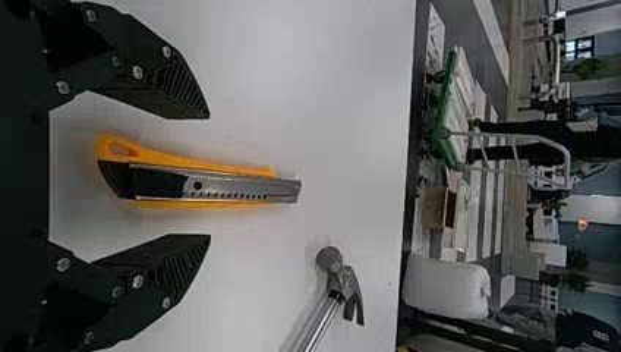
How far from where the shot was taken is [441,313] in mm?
2091

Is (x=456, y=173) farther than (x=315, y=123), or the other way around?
(x=456, y=173)

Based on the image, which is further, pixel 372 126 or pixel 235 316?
pixel 372 126

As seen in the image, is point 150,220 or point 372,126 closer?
point 150,220

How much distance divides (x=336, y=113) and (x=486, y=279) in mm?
2260

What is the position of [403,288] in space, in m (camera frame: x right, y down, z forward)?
(0.622, 0.803, 2.243)

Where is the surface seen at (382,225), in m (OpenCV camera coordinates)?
(0.091, 0.068, 0.429)

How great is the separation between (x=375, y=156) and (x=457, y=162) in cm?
243.0

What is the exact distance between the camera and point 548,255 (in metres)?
8.920

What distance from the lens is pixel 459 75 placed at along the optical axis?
261.4 cm

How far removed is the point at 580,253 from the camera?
1039.2 cm

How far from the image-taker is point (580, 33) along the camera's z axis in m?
10.007

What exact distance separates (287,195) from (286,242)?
0.049 metres

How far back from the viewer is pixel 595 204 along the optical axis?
398.74 inches

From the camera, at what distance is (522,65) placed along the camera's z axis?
6108 millimetres

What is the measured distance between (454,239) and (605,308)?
37.010ft

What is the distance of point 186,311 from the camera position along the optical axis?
0.212 meters

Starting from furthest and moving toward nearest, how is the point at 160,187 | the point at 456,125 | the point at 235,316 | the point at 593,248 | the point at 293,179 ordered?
1. the point at 593,248
2. the point at 456,125
3. the point at 293,179
4. the point at 235,316
5. the point at 160,187

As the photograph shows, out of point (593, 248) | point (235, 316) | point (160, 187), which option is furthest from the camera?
point (593, 248)

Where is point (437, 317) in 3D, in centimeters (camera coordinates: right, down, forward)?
(93.7, 110.0, 243.5)

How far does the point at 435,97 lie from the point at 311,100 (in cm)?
278.6

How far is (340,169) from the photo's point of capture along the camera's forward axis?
0.352 metres

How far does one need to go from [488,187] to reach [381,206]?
5024mm
